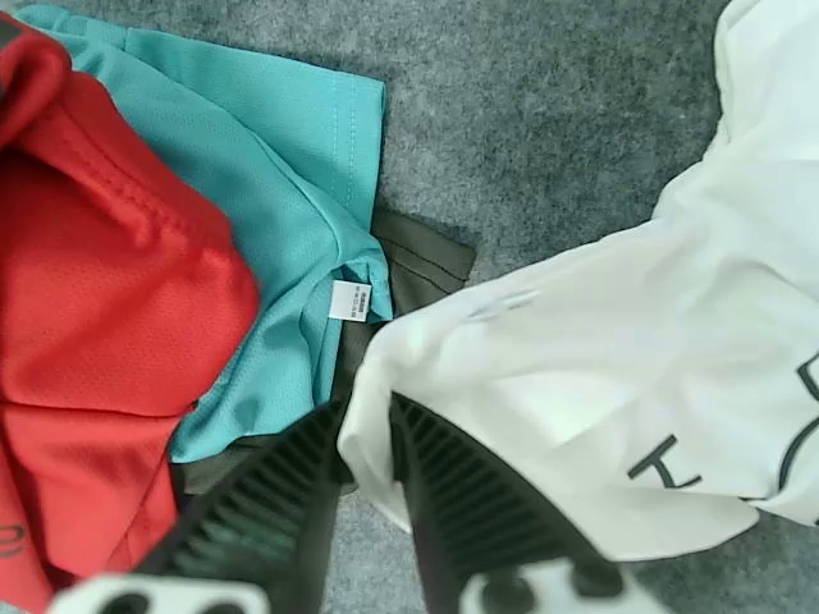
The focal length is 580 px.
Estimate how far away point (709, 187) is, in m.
0.18
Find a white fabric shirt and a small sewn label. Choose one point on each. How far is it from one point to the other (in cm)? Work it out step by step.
White fabric shirt: at (695, 291), depth ≈ 17.8 cm
Small sewn label: at (351, 297), depth ≈ 20.0 cm
Difference across the image ≈ 10.8 cm
Depth difference = 20.0 - 17.8 = 2.2 cm
Straight-line distance = sqrt(difference across the image^2 + depth difference^2) = sqrt(10.8^2 + 2.2^2) = 11.0 cm
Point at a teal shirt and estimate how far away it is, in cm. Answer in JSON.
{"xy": [274, 137], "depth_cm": 20.6}
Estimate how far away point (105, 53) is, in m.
0.20
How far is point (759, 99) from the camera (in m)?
0.18
